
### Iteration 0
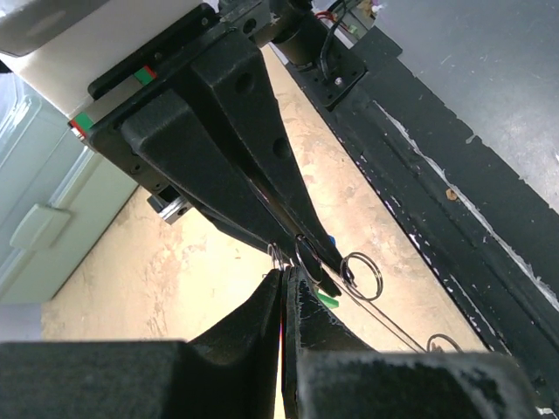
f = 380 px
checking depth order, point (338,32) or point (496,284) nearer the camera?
Should be point (496,284).
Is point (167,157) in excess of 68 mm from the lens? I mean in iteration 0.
yes
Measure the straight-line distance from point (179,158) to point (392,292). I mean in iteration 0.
About 292 mm apart.

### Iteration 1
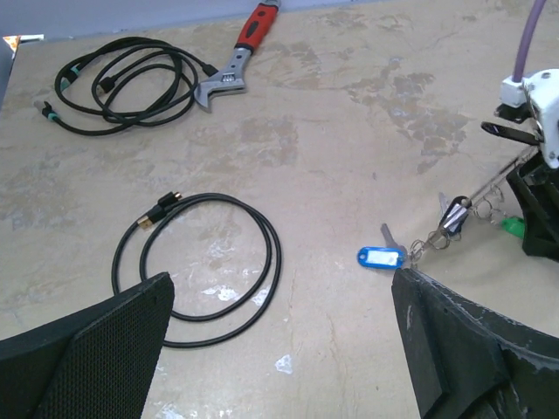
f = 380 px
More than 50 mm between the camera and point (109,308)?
yes
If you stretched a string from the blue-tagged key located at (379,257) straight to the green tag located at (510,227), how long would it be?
Around 154 mm, point to point.
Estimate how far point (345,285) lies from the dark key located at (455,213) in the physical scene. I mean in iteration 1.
The distance is about 135 mm.
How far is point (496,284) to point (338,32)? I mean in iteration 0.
Somewhere around 374 mm.
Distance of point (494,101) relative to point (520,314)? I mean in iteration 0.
approx 197 mm
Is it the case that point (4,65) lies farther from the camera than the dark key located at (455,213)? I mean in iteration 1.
yes
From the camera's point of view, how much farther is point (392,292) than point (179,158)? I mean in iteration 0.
234 mm farther.
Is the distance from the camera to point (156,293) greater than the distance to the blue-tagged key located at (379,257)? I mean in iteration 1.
no
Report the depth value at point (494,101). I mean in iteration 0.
Close to 343 mm.
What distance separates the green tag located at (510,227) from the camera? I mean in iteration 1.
It's roughly 390 mm from the lens.
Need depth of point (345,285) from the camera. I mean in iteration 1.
Point (345,285) sits about 383 mm away.
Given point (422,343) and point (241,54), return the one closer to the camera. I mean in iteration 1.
Going with point (422,343).
